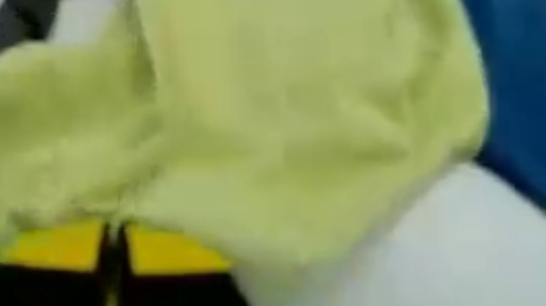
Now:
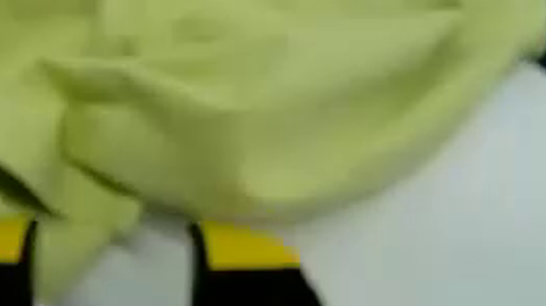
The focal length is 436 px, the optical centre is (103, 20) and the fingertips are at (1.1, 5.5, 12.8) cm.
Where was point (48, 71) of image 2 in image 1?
[89, 162]
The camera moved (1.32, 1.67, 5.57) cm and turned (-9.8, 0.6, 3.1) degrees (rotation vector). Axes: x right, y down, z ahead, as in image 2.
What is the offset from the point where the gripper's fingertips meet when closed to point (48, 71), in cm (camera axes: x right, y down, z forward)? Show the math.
Match in image 1: (89, 162)
Lens distortion: small
With the camera's turn undone = (89, 162) rotated by (9.8, -0.6, -3.1) degrees = (90, 84)
Parallax in x = 90 - 48 = 42 px
Pixels from centre = 90 - 103 = -13 px
Depth = (focal length × move right - pixels from centre × move ahead) / parallax = (436 × 1.32 - (-13) × 5.57) / 42 = (575.52 - (-72.41)) / 42 = 647.93 / 42 = 15.4 cm
Right of the camera = (x - centre x) × depth / focal length = (48 - 103) × 15.4 / 436 = -1.9 cm
Down from the camera = (y - centre y) × depth / focal length = (71 - 20) × 15.4 / 436 = 1.8 cm
Offset = (right, down, depth) - fingertips = (-1.9, 1.8, 15.4) - (1.1, 5.5, 12.8) = (-3.0, -3.7, 2.6) cm
Between the fingers? no
